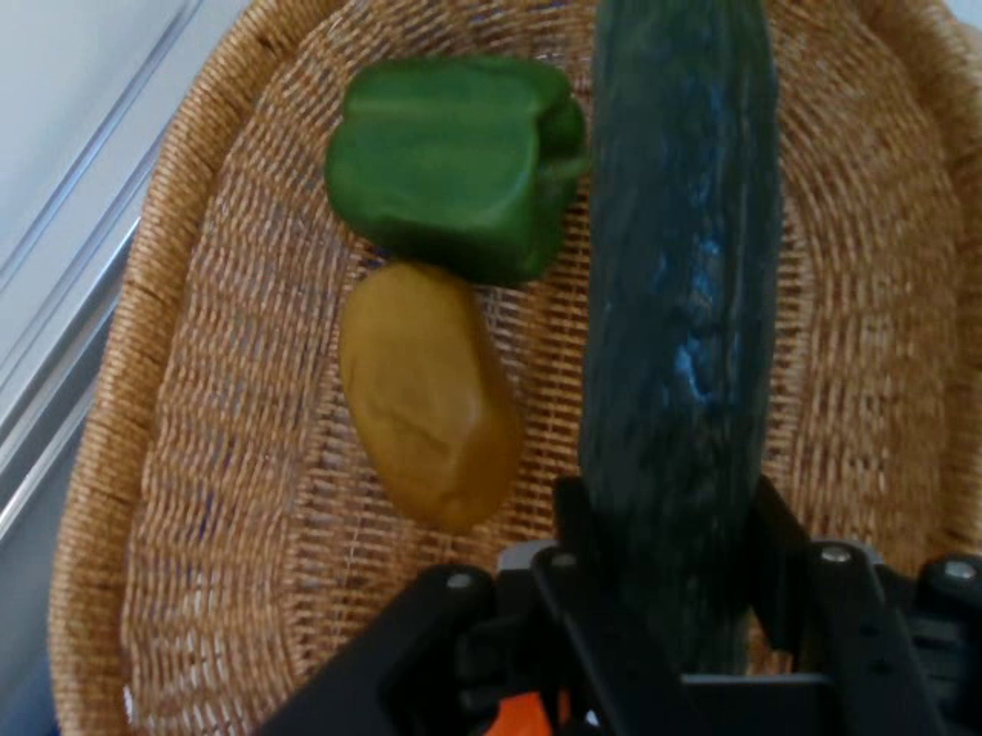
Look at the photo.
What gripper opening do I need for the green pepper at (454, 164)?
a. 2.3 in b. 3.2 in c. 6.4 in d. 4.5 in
b.
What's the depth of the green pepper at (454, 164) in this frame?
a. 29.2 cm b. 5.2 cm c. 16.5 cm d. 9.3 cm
a.
